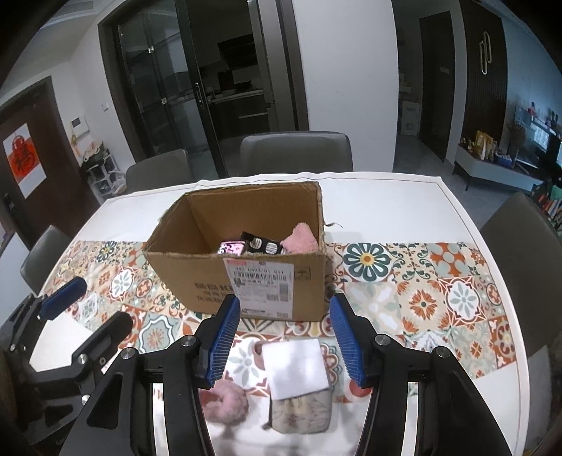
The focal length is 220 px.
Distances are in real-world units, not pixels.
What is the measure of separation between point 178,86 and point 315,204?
64.70 inches

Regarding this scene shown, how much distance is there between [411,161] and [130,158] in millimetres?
2997

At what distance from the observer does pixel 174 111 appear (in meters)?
1.340

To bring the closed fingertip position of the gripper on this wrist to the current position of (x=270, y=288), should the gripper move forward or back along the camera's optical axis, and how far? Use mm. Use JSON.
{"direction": "forward", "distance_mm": 117}

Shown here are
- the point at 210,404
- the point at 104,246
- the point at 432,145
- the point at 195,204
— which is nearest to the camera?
the point at 210,404

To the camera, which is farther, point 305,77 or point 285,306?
point 305,77

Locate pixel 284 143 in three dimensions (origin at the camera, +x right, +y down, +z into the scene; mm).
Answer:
(1, -310, 632)

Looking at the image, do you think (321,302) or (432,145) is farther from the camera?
(432,145)

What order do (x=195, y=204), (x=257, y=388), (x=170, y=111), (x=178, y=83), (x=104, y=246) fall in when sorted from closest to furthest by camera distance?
(x=257, y=388) < (x=195, y=204) < (x=104, y=246) < (x=178, y=83) < (x=170, y=111)

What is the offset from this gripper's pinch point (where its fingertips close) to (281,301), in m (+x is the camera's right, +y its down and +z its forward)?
(-0.004, 0.038, 0.135)

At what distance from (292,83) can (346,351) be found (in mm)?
1423

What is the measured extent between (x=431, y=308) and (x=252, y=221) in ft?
1.102

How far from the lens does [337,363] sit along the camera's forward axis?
0.256 metres

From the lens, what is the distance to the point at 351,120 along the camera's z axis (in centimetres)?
117.1

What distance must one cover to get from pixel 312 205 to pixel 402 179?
15.85 inches

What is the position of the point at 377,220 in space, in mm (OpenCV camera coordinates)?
(204, -46, 445)

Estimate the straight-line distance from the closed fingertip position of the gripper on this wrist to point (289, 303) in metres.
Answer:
0.142

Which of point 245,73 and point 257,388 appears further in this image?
point 245,73

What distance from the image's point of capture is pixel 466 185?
1654 millimetres

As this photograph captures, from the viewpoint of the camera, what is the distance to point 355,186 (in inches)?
21.62

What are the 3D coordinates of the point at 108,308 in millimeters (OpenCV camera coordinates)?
(-406, 154, 359)

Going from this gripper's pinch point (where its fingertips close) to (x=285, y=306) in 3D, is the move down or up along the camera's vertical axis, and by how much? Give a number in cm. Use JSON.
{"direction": "down", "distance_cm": 4.8}

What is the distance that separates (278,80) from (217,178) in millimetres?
989

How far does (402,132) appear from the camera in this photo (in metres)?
2.771

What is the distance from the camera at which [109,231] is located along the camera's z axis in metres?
0.590

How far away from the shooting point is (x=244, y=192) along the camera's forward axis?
326mm

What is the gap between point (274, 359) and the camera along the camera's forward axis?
252 mm
